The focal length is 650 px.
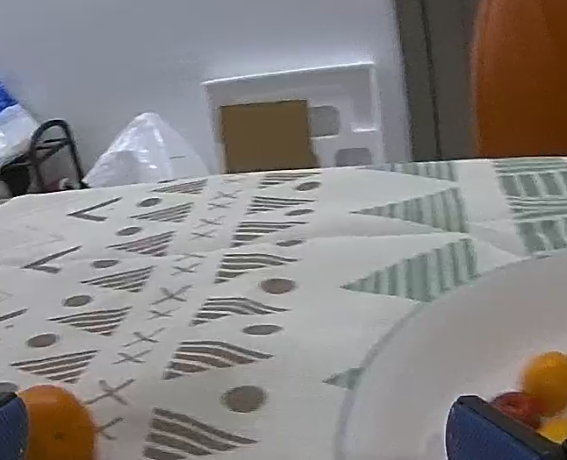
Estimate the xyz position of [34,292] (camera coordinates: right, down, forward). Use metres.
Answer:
(-0.160, 0.040, 0.399)

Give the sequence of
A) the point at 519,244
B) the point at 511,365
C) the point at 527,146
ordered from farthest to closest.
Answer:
1. the point at 527,146
2. the point at 519,244
3. the point at 511,365

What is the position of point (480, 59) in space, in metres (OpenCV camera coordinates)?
(0.196, -0.168, 0.613)

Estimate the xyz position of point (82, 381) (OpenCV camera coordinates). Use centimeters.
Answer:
(-9.6, 7.3, 29.8)

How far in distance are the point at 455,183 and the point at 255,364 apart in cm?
22.2

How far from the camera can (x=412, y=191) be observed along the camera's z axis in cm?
44.4

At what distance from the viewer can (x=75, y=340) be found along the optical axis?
33.8cm

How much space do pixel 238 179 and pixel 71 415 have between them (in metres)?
0.309

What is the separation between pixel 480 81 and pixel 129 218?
1.184 ft

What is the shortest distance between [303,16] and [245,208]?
1.277 meters

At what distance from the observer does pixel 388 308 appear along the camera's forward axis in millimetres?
320

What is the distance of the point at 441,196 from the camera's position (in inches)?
16.87

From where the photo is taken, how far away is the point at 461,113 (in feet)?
5.346

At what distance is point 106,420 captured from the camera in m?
0.271

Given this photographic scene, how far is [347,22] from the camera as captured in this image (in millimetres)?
1602

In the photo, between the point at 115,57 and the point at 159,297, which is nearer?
the point at 159,297

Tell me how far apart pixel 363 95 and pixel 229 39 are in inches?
15.17

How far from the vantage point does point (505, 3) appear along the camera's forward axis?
0.619 metres

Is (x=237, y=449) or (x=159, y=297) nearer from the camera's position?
(x=237, y=449)

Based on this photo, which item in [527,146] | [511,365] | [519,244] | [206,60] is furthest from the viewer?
[206,60]

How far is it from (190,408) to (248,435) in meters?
0.031

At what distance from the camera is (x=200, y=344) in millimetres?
311
